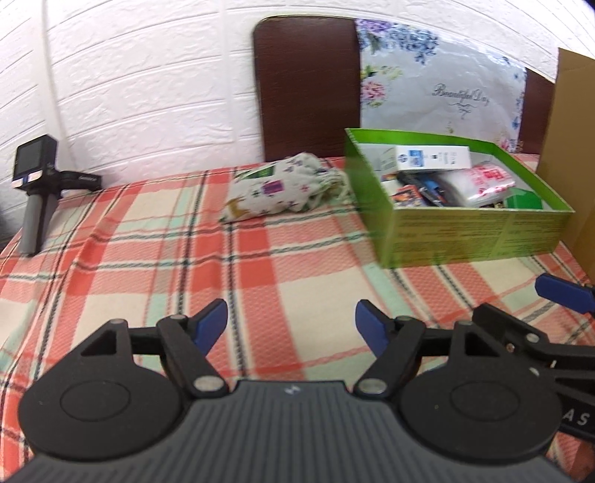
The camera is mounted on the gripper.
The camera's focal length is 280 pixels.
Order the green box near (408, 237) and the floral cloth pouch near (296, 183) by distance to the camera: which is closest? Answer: Should be the green box.
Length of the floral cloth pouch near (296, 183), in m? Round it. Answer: I'd say 0.13 m.
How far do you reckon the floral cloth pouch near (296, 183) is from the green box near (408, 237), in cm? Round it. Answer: My estimate is 13 cm.
